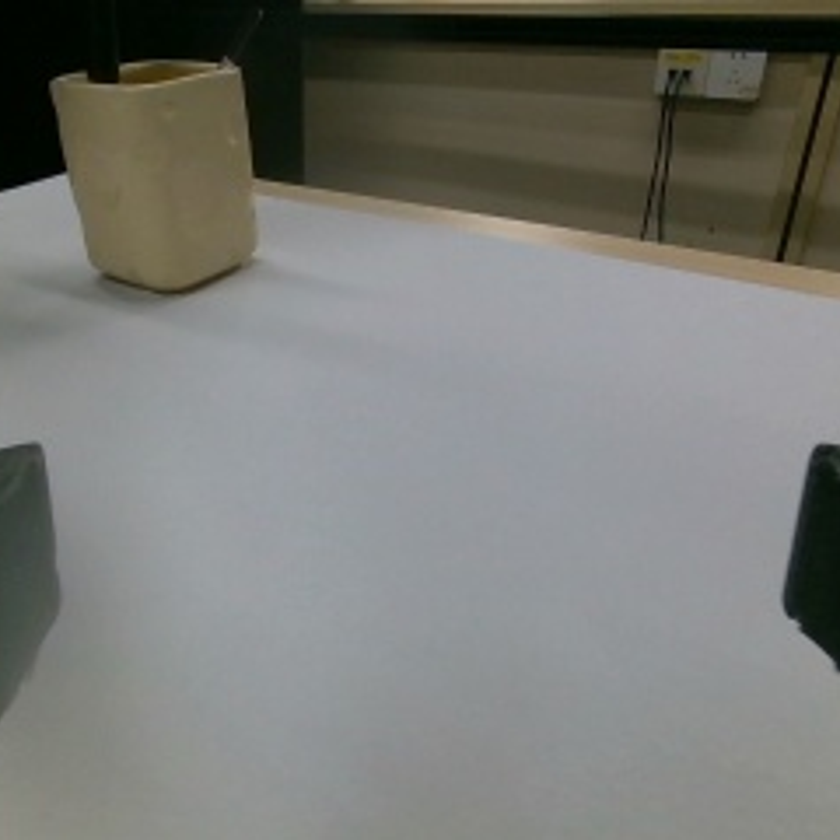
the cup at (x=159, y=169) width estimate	3.9 inches
